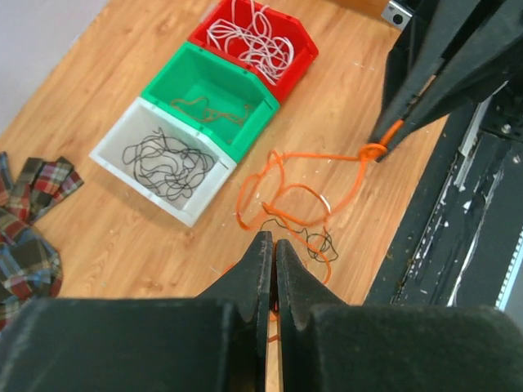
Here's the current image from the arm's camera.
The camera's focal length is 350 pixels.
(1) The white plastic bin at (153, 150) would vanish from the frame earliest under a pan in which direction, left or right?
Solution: right
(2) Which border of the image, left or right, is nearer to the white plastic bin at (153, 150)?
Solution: left
